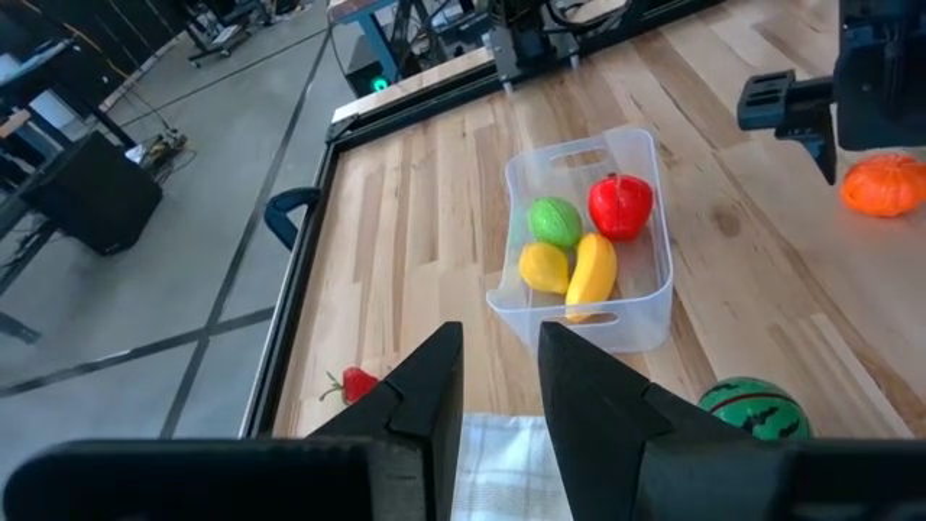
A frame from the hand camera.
the green fruit at pixel column 554, row 219 - width = 52 mm
the lemon at pixel column 541, row 265 measured width = 42 mm
grip width for the red fruit at pixel column 622, row 193 = 52 mm
line length the lemon at pixel column 541, row 265 to the banana at pixel column 596, row 255 = 47 mm
the green fruit at pixel column 554, row 219 distance from the red fruit at pixel column 622, row 193 = 65 mm
camera depth of the lemon at pixel column 541, row 265 = 410 mm
